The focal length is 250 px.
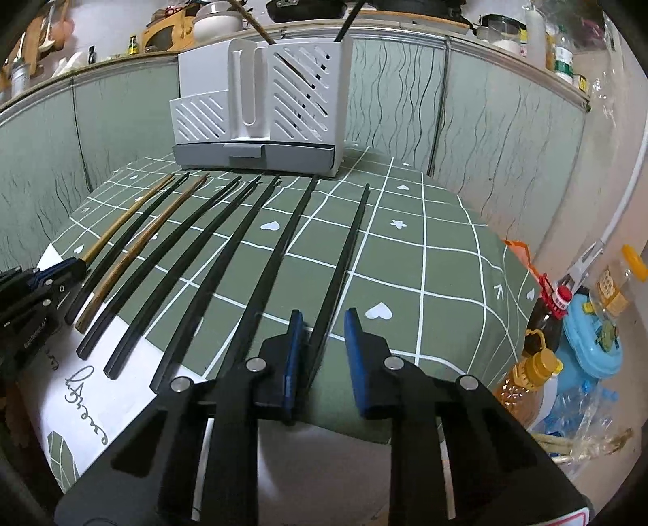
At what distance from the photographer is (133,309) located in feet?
0.409

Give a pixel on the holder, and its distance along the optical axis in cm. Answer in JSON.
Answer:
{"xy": [259, 109], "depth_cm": 25.0}

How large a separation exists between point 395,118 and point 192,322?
0.641m

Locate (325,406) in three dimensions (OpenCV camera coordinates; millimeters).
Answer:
(1, 65, 95)

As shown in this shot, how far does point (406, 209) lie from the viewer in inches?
9.26

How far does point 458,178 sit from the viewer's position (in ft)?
1.851

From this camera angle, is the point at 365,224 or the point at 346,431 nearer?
the point at 346,431

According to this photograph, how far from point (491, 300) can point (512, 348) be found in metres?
0.082

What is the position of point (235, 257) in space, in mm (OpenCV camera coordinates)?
(-60, -1, 167)

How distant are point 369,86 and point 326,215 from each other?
0.521 meters

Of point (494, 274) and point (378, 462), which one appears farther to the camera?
point (494, 274)

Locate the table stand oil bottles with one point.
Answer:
(531, 380)

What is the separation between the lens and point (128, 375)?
0.299ft

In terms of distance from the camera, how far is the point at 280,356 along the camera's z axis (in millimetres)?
85

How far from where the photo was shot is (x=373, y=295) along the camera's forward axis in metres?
0.148

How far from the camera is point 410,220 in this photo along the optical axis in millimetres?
216

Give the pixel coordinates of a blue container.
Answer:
(595, 344)

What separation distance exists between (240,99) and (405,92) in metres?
0.456

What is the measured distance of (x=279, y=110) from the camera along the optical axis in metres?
0.246

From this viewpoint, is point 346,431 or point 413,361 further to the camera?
point 413,361
